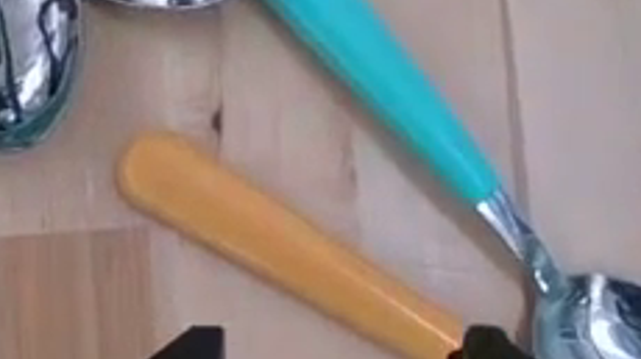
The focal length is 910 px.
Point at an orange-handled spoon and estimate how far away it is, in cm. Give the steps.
Pixel: (282, 265)
Endpoints: (270, 286), (309, 218)
Size in the image = √((309 − 270)² + (286 − 218)²) = 78 px
Physical size ≈ 1.9 cm
Depth = focal length × physical size / size in the image = 910 × 1.9 / 78 = 22.2 cm
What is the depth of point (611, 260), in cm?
22.7
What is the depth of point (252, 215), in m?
0.215
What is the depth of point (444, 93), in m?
0.229
